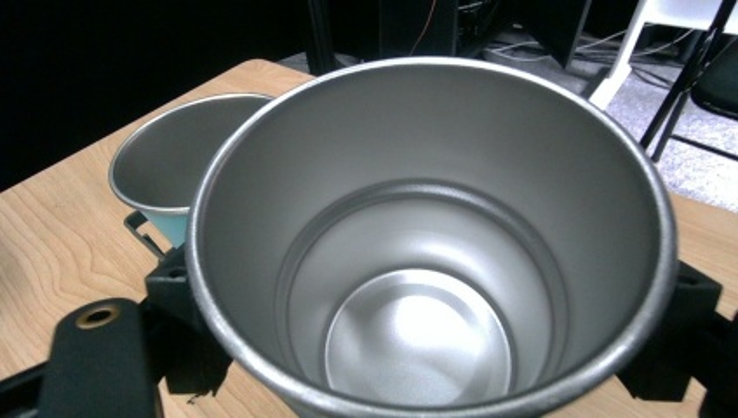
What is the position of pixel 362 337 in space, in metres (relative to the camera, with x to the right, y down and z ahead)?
(-0.002, 0.038, 0.112)

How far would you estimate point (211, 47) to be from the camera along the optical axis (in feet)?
4.386

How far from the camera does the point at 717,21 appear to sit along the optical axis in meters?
0.726

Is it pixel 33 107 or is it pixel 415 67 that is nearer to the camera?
pixel 415 67

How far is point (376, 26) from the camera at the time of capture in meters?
1.416

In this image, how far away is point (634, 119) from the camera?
137.3 cm

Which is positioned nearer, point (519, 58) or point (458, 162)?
point (458, 162)

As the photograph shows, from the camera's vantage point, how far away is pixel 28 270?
1.098 ft

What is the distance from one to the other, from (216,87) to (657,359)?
580mm

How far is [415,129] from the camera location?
3.82 inches

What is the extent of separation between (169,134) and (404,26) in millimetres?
1343

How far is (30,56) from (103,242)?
0.994 m

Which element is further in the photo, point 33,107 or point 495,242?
point 33,107

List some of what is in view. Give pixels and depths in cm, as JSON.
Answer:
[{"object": "steel cup", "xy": [430, 253], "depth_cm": 11.9}]

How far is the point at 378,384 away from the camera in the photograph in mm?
101

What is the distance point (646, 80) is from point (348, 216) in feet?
6.258

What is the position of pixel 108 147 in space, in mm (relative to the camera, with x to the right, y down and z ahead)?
(-319, -75, 461)

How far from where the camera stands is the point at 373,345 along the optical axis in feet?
0.360
